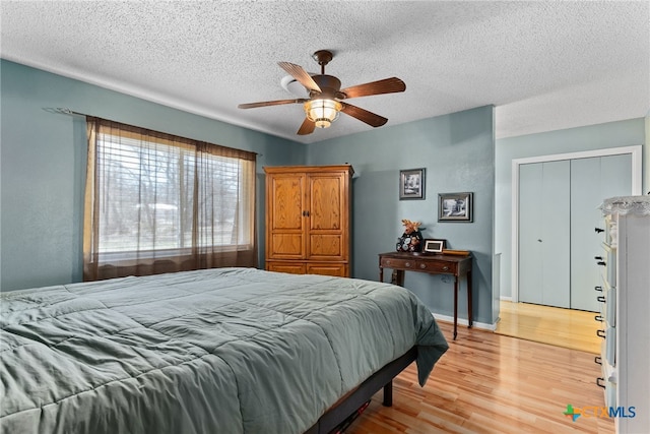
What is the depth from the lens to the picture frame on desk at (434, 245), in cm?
384.0
